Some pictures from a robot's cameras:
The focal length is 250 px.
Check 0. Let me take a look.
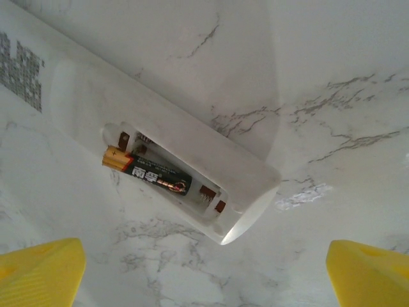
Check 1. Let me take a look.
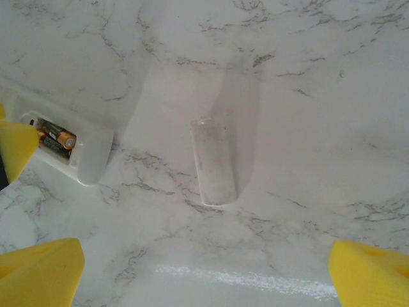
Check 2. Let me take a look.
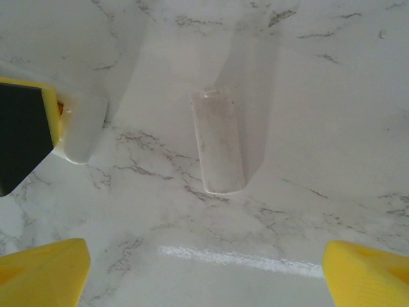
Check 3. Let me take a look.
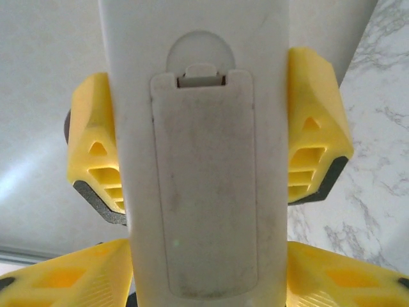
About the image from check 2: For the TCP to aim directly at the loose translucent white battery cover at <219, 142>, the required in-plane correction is 0.7 cm right and 1.9 cm up.
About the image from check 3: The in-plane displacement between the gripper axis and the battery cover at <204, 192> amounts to 0.0 cm left and 3.7 cm up.
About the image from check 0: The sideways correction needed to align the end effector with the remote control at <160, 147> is 2.2 cm left.
